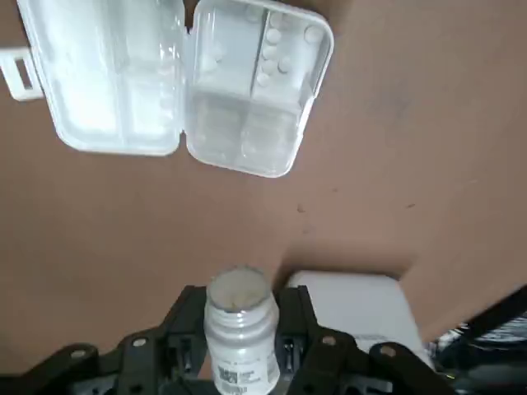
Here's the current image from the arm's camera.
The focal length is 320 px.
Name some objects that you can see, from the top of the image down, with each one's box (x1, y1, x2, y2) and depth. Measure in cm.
white plastic box: [0, 0, 333, 177]; 18.9 cm
white pill: [245, 5, 264, 23]; 16.1 cm
white pill: [269, 12, 283, 28]; 16.1 cm
white pill: [305, 26, 324, 44]; 16.5 cm
white pill: [266, 29, 282, 44]; 16.9 cm
white pill: [262, 46, 277, 60]; 17.6 cm
white pill: [202, 56, 218, 72]; 18.2 cm
white pill: [278, 57, 291, 74]; 18.1 cm
white pill: [261, 60, 277, 75]; 18.2 cm
white pill: [257, 73, 270, 86]; 18.6 cm
white plastic box: [288, 271, 432, 367]; 34.4 cm

